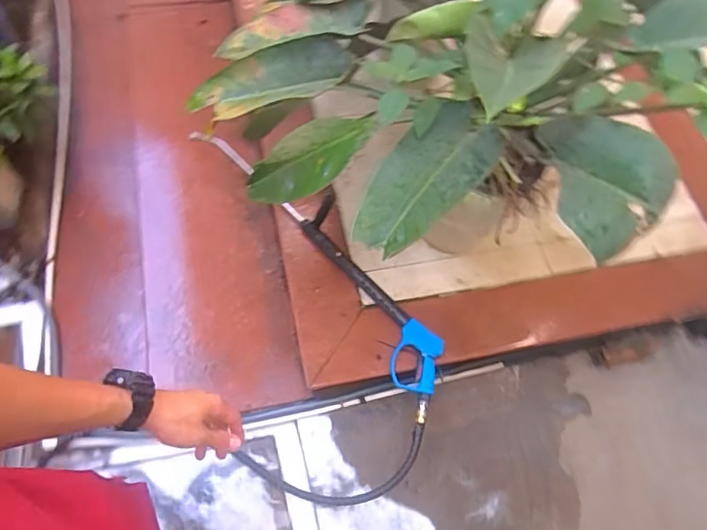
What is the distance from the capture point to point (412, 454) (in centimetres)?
131.3

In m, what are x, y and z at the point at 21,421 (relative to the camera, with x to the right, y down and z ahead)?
(-0.301, 0.142, 0.459)

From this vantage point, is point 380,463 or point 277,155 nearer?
point 277,155

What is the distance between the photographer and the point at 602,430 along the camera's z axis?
1.523 metres

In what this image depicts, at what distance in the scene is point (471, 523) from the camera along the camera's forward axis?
1357 millimetres

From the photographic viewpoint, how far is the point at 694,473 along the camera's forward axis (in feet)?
4.848

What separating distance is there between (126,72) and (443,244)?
1210mm

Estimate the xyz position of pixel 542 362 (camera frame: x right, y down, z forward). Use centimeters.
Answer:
(57.5, 29.8, 159.0)

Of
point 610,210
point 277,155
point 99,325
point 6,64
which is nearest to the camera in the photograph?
point 610,210

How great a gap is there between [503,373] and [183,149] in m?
1.221

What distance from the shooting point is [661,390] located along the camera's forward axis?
5.188 ft

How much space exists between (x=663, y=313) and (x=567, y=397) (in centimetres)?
37.5

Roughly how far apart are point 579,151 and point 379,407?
90.1 cm

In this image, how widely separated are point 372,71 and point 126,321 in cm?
112.1

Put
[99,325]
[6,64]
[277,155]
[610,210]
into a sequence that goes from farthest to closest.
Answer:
1. [99,325]
2. [6,64]
3. [277,155]
4. [610,210]

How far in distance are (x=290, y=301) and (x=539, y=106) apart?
841 mm

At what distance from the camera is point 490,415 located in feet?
4.919

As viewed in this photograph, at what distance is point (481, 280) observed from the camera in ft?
5.111

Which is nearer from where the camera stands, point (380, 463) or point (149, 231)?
point (380, 463)

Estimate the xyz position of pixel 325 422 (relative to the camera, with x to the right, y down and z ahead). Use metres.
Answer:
(-0.079, 0.446, 1.459)

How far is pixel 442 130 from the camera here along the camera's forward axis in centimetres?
87.7

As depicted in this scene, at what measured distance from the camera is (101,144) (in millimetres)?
1636

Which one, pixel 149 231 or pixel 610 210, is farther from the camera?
pixel 149 231
